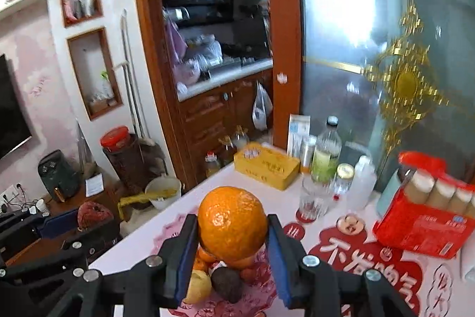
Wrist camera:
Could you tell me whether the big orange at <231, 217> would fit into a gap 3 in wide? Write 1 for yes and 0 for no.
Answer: 1
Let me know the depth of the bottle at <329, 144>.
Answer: 20.5 in
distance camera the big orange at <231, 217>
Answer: 4.0 in
